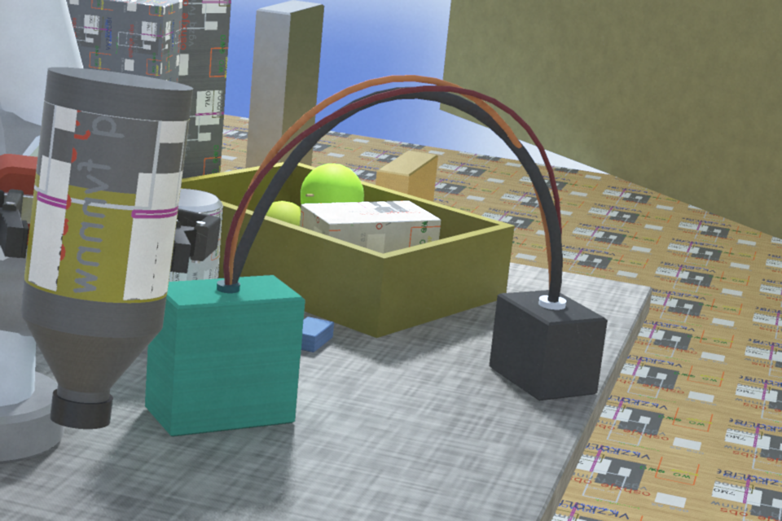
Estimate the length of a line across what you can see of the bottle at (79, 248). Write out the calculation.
Real size ≈ 6.8 cm
Opposite edges: (29, 242), (171, 259)
Size in the image = √((171 - 29)² + (259 - 242)²) = 143 px
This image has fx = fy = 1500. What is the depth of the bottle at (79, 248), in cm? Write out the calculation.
Depth = focal length × real size / size in the image = 1500 × 6.8 / 143 = 71.3 cm
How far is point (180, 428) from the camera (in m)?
1.098
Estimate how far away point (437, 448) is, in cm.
112.3
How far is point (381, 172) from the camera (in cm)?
399.3
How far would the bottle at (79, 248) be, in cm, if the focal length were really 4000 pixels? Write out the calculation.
Depth = focal length × real size / size in the image = 4000 × 6.8 / 143 = 190.2 cm
